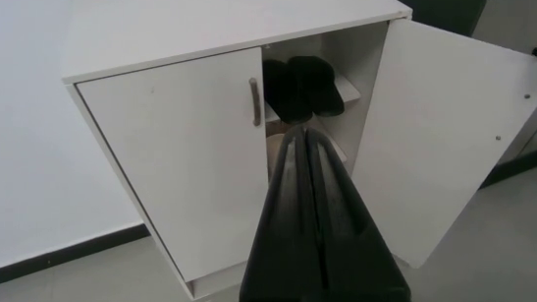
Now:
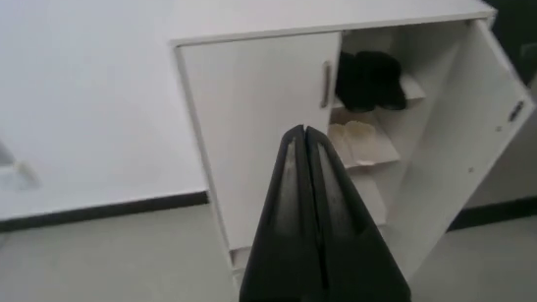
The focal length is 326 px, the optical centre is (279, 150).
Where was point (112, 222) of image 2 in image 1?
[51, 272]
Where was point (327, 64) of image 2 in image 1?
[252, 81]
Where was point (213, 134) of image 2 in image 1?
[138, 171]
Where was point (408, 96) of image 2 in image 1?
[345, 99]
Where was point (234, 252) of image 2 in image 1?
[192, 282]
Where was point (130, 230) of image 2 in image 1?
[73, 277]
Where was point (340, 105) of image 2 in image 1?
[275, 118]
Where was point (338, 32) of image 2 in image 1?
[259, 47]
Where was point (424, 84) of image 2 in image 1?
[358, 84]
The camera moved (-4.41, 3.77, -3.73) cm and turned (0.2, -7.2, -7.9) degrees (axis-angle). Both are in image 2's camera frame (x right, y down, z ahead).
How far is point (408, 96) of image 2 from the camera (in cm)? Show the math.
Match in image 1: (345, 99)
Lens distortion: small
With the camera's turn undone = (345, 99) rotated by (-0.2, 7.2, 7.9) degrees = (395, 111)
Parallax in y = 111 - 96 = 15 px
Pixels from centre = 111 - 150 = -39 px
Depth = (focal length * move down - pixels from centre * move ahead) / parallax = (326 * 3.77 - (-39) * (-3.73)) / 15 = (1229.02 - 145.47) / 15 = 1083.55 / 15 = 72.2 cm
